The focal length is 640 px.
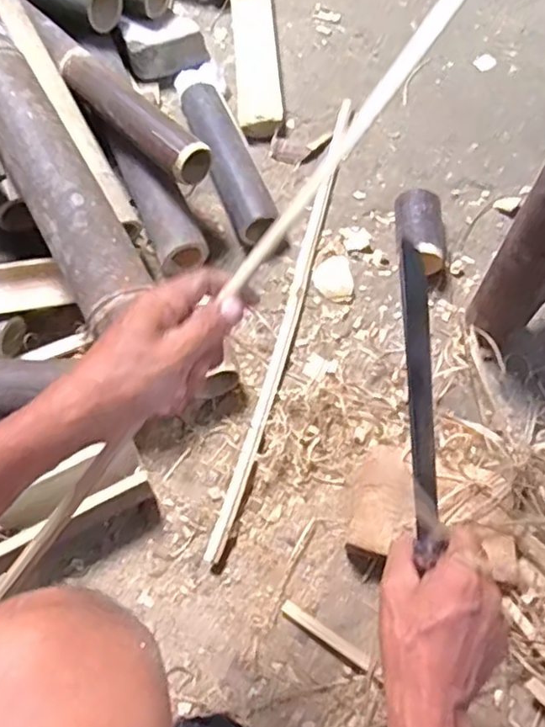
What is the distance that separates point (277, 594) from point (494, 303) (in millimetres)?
392

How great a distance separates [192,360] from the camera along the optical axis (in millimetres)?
414

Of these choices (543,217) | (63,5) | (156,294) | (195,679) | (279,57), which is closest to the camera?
(156,294)

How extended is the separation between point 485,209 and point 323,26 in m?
0.433

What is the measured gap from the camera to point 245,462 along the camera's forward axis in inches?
28.56

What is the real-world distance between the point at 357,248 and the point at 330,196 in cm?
9.2

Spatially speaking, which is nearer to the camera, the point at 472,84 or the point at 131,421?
the point at 131,421

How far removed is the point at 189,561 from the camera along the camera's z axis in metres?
0.698

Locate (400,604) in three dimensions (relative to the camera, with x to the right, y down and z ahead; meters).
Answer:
(0.088, 0.163, 0.442)

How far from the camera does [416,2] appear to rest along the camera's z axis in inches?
41.12

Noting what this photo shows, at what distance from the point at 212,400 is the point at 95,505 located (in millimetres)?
185

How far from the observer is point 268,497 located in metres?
0.724

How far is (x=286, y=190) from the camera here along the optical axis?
903mm

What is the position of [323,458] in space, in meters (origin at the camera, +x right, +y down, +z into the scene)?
(0.059, 0.107, 0.736)

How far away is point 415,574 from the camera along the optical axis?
0.456 metres

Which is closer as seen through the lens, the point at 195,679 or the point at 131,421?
the point at 131,421

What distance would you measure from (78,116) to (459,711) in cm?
76.0

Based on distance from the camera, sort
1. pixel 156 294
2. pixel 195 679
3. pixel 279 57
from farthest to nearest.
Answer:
1. pixel 279 57
2. pixel 195 679
3. pixel 156 294

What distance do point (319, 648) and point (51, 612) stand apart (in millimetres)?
484

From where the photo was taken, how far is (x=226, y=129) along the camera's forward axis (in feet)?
2.864

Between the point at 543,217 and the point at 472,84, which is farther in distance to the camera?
the point at 472,84

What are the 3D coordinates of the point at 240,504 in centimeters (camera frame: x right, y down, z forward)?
(-3.5, 15.4, 71.0)

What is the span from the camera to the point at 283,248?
85.1 cm
